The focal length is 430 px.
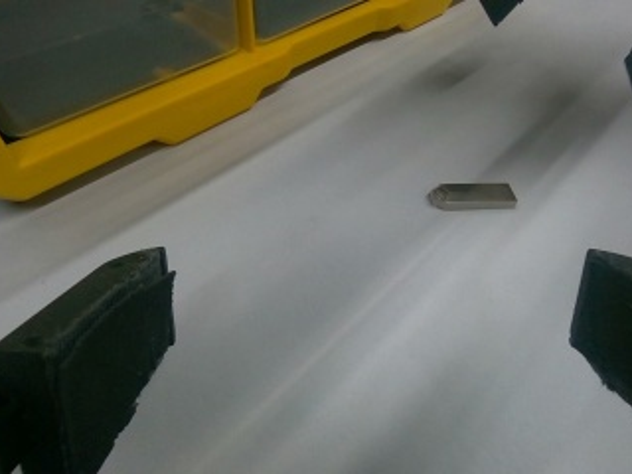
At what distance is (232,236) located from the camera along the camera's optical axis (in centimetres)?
17.8

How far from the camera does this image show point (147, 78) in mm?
194

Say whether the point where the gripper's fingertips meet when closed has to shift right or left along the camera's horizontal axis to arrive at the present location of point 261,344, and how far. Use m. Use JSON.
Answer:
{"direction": "left", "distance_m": 0.033}

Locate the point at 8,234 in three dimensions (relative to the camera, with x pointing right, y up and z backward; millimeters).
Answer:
(-122, 1, -175)

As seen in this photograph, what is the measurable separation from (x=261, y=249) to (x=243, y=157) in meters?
0.058

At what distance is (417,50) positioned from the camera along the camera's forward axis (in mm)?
287

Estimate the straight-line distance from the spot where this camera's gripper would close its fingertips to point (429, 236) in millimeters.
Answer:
77

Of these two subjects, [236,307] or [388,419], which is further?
[236,307]

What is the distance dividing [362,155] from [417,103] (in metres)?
0.060

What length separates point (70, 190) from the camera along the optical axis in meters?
0.191

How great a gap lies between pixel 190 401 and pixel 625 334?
11.8cm

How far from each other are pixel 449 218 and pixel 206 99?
127mm

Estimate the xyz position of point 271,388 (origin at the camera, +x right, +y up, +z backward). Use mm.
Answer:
(-14, -49, -139)

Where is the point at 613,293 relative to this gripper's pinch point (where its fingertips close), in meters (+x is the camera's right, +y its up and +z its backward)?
(0.034, -0.002, 0.045)

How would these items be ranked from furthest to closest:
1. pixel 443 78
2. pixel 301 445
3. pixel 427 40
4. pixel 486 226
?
pixel 427 40
pixel 443 78
pixel 486 226
pixel 301 445

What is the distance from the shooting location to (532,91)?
26.0cm

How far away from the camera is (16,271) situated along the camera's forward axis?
16.4cm

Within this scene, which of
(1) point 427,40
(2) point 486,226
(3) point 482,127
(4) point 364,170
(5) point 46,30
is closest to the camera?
(5) point 46,30

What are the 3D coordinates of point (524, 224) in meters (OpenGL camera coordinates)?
(0.093, 0.006, -0.188)

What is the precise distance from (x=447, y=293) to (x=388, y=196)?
55mm

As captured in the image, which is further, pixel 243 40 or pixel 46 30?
pixel 243 40

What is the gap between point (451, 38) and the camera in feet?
0.992

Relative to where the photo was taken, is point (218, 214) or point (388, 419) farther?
point (218, 214)

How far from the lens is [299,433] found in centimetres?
13.0

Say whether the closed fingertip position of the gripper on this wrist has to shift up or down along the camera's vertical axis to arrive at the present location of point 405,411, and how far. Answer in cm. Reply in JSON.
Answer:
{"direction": "down", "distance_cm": 4.8}

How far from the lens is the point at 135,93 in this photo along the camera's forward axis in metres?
0.194

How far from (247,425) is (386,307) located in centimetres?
6.3
